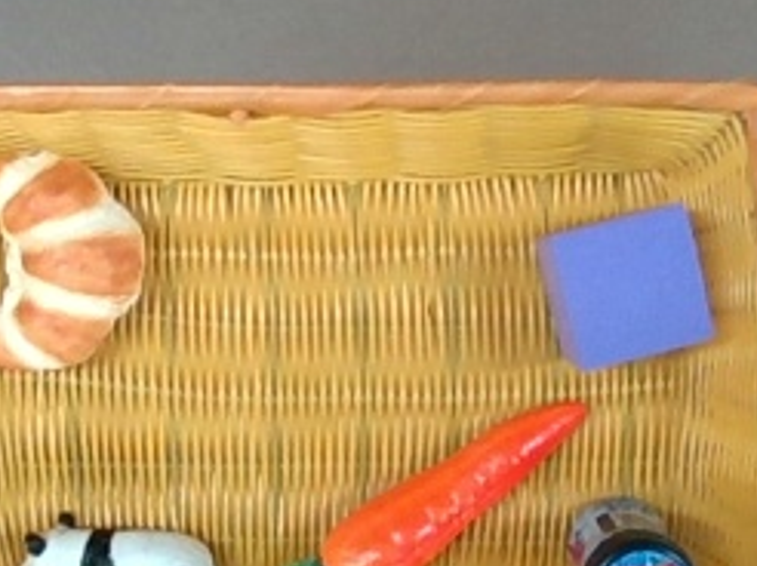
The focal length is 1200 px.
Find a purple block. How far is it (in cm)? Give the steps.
Pixel: (626, 275)
Edge pixels: (551, 306), (700, 271)
Apparent span = √((700 - 551)² + (306 - 271)²) = 153 px
Physical span ≈ 6.6 cm
Depth = focal length × physical span / apparent span = 1200 × 6.6 / 153 = 51.8 cm
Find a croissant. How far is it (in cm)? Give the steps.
Pixel: (72, 235)
Edge pixels: (50, 155), (55, 367)
Apparent span = √((55 - 50)² + (367 - 155)²) = 212 px
Physical span ≈ 9.5 cm
Depth = focal length × physical span / apparent span = 1200 × 9.5 / 212 = 53.8 cm
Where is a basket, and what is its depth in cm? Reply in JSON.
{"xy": [346, 315], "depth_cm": 57.7}
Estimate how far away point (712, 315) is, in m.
0.55
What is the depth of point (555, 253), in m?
0.51
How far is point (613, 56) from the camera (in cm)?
57.0
